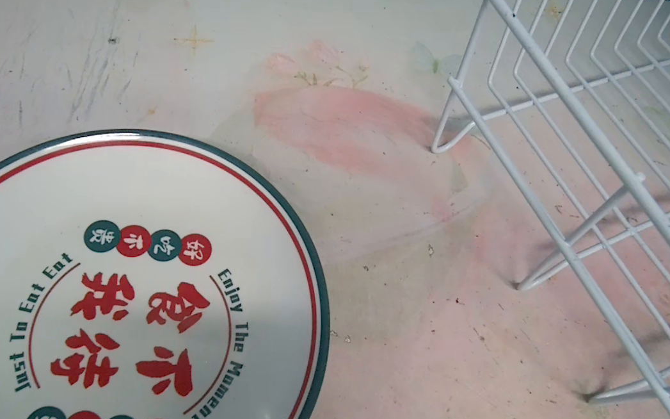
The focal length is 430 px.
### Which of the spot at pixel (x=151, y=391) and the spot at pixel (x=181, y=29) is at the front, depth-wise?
The spot at pixel (x=151, y=391).

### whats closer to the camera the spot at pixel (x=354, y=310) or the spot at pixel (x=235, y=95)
The spot at pixel (x=354, y=310).

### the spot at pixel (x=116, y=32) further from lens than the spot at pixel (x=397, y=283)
Yes.

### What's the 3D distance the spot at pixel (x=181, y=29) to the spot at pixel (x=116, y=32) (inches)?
1.9 inches.

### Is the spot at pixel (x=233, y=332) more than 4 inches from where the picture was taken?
Yes.

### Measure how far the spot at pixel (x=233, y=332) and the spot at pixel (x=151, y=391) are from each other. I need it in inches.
1.9 inches.

